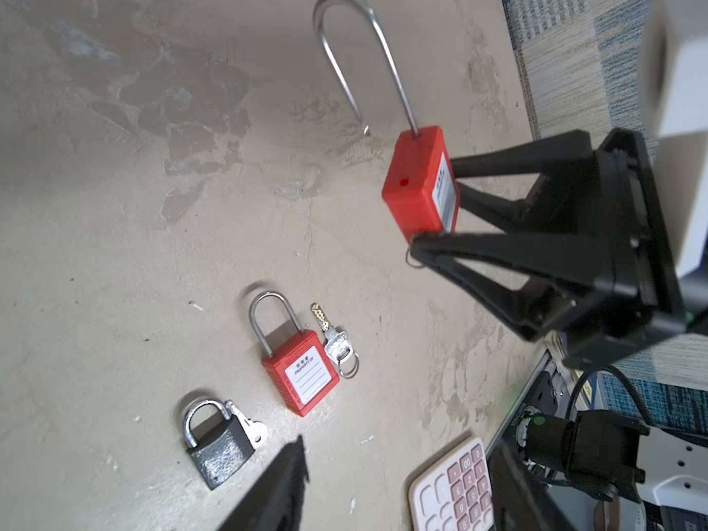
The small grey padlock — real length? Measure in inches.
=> approx. 2 inches
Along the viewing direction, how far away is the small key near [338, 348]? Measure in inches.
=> approx. 12 inches
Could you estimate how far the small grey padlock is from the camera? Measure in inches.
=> approx. 9 inches
